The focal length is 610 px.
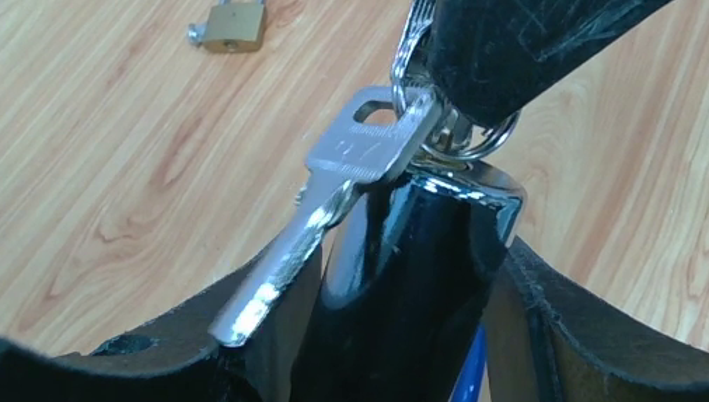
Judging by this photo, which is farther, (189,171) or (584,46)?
(189,171)

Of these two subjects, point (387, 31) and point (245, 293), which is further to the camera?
point (387, 31)

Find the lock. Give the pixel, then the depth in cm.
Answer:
[236, 28], 38.7 cm

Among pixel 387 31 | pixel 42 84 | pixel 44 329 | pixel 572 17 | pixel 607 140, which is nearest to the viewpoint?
pixel 572 17

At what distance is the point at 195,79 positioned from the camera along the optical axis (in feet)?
1.29

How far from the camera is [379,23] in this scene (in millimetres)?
379

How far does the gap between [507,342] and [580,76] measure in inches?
10.31

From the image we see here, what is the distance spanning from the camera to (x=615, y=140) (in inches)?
12.42

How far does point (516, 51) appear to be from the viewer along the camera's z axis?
0.07 metres

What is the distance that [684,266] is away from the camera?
0.929 feet

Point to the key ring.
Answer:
(465, 137)

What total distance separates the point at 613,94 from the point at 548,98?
0.118 feet

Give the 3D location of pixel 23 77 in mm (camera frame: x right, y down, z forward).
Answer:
(-222, -84, 422)

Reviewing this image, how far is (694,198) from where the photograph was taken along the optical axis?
0.29 m

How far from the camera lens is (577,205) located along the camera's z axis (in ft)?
1.01

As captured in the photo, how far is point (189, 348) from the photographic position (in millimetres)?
76

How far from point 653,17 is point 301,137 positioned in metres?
0.22

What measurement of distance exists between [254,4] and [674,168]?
10.76 inches

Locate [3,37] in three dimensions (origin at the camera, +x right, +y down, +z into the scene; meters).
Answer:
(-0.247, -0.117, 0.442)
